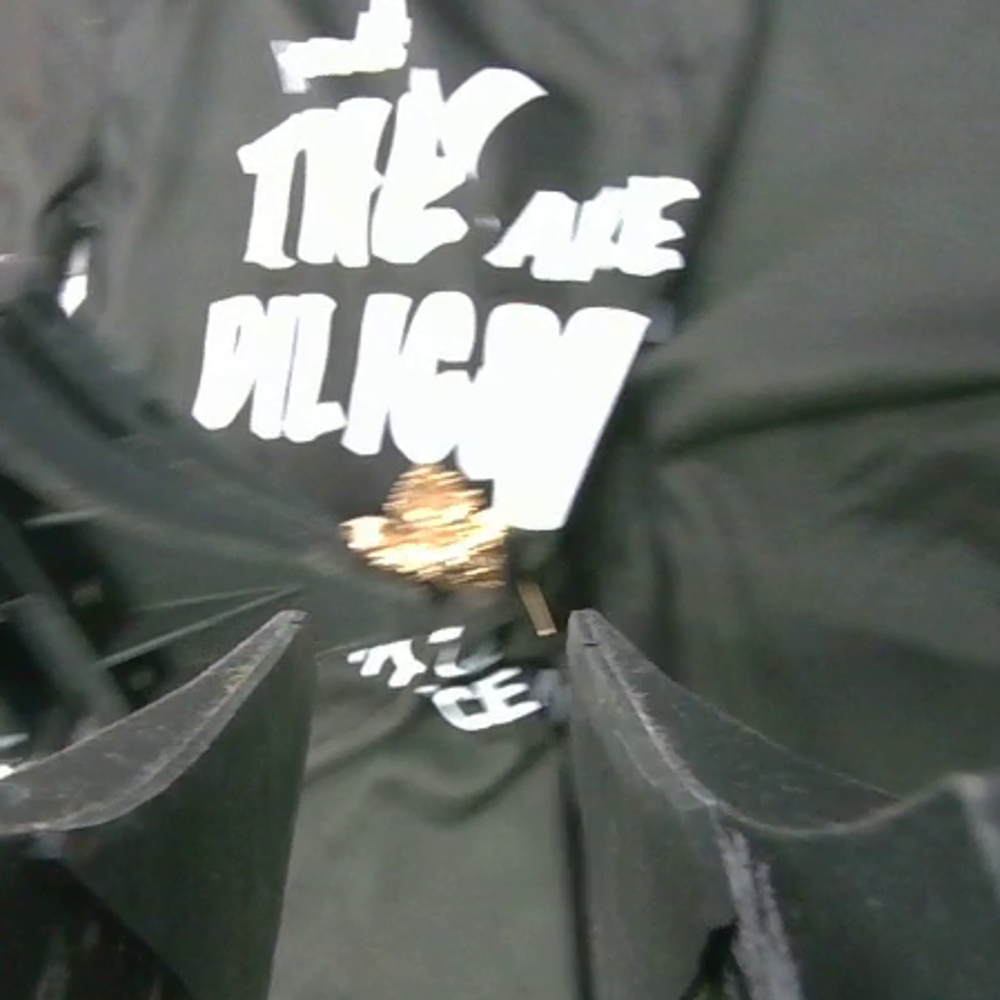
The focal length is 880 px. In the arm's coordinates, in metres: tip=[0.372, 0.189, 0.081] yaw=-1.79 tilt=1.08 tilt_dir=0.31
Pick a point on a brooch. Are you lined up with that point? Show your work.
Brooch: pixel (426, 537)
Spot straight below the gripper: (639, 602)
Gap right in the image ≈ -0.035 m
Gap up in the image ≈ 0.015 m
Image right, in the arm's axes = (cos(yaw), sin(yaw)) = (cos(-1.79), sin(-1.79)) = (-0.217, -0.976)
Image up, in the arm's axes = (-sin(yaw), cos(yaw)) = (0.976, -0.217)
Move = gap right × image right + gap up × image up = -0.035 × (-0.217, -0.976) + 0.015 × (0.976, -0.217) = (0.022, 0.031) m
Goal = tip + move = (0.372, 0.189) + (0.022, 0.031) = (0.394, 0.220) m
Length of the move = √(0.022² + 0.031²) = 0.038 m
Lined up (within 0.02 m)? 0.038 ≥ 0.02, so no
